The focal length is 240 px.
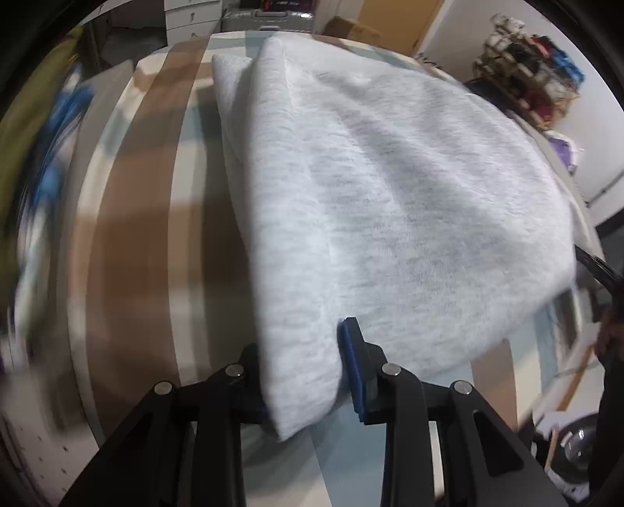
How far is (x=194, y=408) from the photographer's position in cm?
6.3

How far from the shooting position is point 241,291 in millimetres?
133

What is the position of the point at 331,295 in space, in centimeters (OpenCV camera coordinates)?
(0.8, 1.4, 11.0)

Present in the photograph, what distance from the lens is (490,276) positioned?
0.13 metres

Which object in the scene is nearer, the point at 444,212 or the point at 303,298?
the point at 303,298

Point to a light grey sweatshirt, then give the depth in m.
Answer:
(390, 203), 0.140 m

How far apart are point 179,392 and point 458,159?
0.817 feet

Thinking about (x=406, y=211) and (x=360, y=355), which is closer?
(x=360, y=355)

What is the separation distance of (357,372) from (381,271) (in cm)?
6.3

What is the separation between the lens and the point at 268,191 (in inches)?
4.04

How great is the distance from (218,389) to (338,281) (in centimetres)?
7.6

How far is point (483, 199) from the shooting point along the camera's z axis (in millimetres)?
150

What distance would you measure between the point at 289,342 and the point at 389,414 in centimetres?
4.4

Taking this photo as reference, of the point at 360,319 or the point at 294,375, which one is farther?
the point at 360,319

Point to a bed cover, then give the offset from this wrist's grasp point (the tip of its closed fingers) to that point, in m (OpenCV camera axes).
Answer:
(128, 249), offset (-0.122, -0.045, -0.007)

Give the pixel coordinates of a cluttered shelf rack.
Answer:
(530,73)

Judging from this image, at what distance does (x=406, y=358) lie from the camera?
11.4 cm

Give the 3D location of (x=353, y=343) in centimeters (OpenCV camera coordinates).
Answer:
(1.6, 3.1, 9.2)

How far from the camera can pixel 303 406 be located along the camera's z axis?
0.08 meters

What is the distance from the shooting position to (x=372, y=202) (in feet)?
0.45
